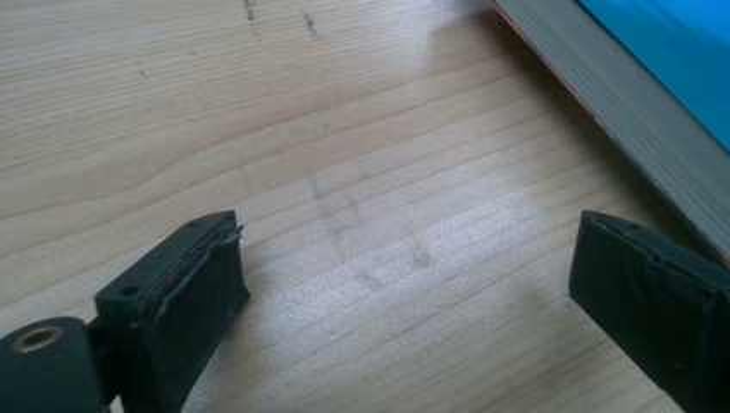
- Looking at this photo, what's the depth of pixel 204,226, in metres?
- 0.078 m
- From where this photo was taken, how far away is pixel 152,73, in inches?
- 5.1 in
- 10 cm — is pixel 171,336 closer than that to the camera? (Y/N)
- Y
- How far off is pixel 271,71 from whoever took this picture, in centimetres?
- 13.4 cm
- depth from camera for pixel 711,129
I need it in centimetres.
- 8.9 cm
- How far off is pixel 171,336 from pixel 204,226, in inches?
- 0.9 in
